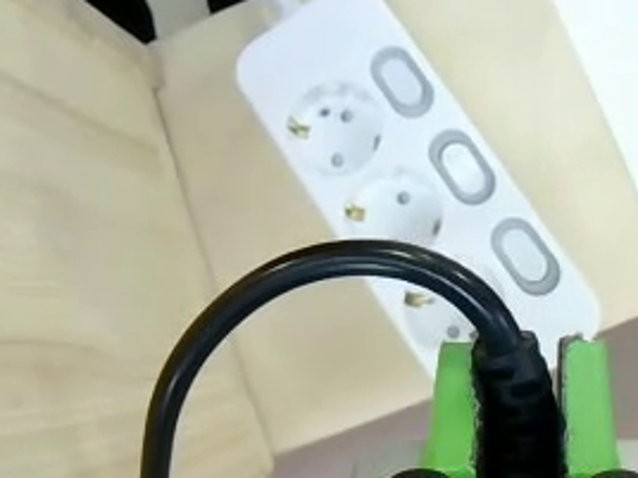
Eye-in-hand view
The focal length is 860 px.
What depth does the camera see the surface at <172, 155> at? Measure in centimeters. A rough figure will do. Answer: ~39 cm
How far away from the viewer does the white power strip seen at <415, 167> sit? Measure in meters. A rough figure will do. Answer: ~0.33 m
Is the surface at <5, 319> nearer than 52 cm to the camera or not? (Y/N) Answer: Y
